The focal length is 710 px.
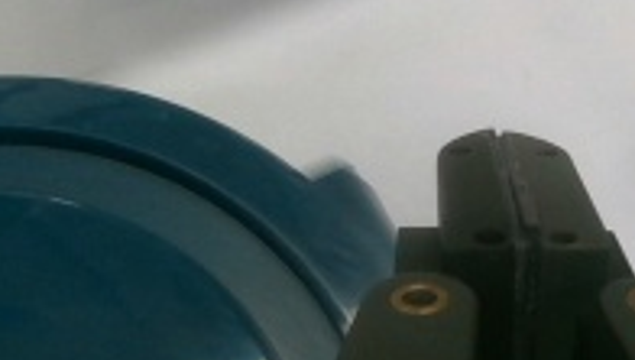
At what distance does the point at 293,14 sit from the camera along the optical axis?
206mm

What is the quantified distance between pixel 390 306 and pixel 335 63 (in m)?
0.129

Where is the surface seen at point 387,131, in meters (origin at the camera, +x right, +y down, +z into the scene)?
(0.019, -0.013, 0.186)

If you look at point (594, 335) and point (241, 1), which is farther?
point (241, 1)

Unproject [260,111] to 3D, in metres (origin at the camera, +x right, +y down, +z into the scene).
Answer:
(-0.014, -0.018, 0.192)

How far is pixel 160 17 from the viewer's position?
209 mm

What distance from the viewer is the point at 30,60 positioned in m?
0.207

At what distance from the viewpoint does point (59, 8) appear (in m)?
0.214

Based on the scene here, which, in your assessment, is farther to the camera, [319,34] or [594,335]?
[319,34]

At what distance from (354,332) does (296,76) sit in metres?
0.131

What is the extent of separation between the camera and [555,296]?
0.270 feet

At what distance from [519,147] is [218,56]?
0.350 feet

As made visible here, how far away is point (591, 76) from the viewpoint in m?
0.189

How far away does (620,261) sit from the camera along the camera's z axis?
0.272 ft

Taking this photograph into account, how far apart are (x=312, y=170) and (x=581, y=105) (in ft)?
0.246

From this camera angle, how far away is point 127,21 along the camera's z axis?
210 mm
